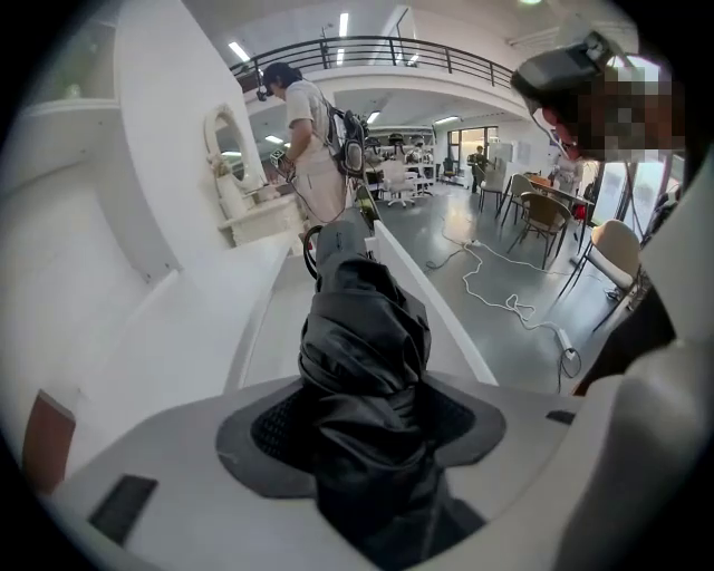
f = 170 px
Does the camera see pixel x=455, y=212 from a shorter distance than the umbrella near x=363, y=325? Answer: no
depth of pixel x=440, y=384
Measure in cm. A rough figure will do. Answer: 8 cm
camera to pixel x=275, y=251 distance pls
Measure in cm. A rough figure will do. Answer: 31 cm
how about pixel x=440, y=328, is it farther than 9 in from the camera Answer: no
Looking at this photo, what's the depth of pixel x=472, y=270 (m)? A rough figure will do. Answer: 1.48 m
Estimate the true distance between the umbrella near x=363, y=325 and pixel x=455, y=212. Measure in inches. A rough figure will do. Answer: 130 in
